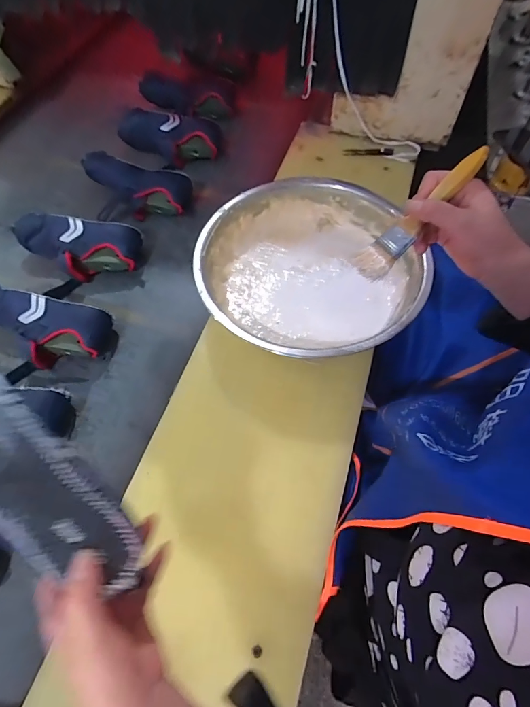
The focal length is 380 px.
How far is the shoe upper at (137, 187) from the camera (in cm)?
81.4
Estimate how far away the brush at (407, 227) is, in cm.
38.3
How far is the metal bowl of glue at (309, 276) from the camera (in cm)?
58.5
